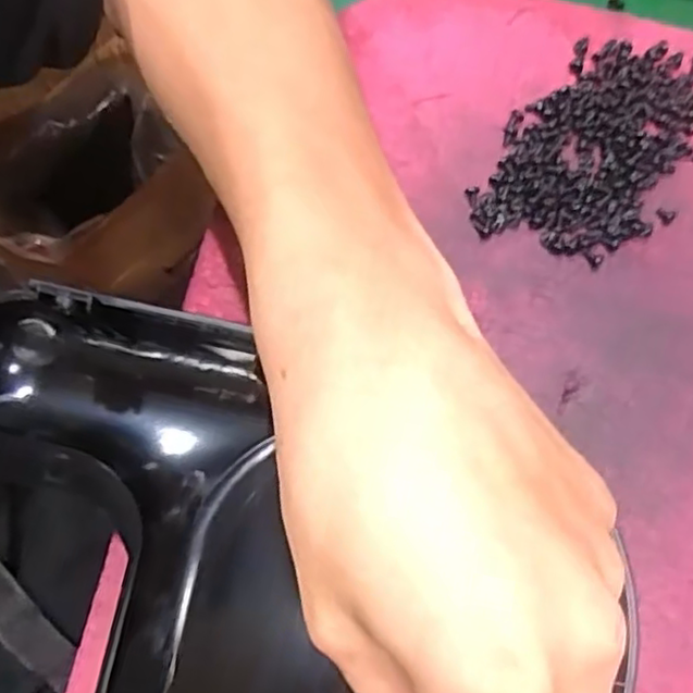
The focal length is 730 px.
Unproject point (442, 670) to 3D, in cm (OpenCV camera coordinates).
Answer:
(1.8, 6.2, 13.7)

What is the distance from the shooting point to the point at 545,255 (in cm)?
25.4

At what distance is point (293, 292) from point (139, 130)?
917 millimetres

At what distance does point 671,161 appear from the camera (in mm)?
257

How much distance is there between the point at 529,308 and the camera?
251 mm

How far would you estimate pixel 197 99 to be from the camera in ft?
0.697

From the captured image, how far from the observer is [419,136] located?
26.4 cm

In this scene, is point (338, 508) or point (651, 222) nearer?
point (338, 508)

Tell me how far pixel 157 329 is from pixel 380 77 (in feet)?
0.395

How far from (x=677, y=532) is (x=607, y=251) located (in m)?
0.097

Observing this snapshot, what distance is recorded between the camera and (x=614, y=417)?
9.62 inches

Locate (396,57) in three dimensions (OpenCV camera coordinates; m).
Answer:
(0.018, -0.103, 0.266)

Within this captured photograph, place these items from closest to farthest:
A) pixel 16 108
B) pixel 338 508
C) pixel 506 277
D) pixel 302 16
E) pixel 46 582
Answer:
pixel 338 508 → pixel 302 16 → pixel 506 277 → pixel 46 582 → pixel 16 108

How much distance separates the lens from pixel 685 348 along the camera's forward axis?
24.8cm

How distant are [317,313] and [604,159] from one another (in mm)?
146

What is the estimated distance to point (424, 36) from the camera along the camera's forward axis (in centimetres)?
26.7

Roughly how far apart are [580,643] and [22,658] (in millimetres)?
333

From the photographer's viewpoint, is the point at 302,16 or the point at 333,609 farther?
the point at 302,16

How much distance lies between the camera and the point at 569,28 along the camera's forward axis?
269 millimetres

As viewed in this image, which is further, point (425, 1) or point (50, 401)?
point (425, 1)

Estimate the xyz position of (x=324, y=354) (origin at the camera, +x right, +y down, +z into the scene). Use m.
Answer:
(-0.005, 0.002, 0.160)

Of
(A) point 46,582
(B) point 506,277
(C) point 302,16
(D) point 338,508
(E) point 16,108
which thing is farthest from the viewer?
(E) point 16,108

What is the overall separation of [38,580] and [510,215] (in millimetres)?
304
